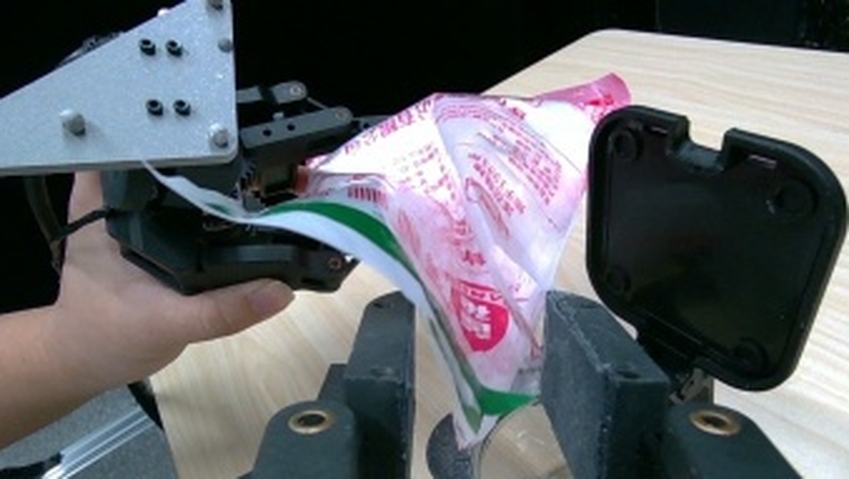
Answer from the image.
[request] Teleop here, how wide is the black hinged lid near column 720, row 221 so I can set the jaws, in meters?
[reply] 0.072 meters.
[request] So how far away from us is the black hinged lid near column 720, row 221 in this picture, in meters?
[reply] 0.143 meters.
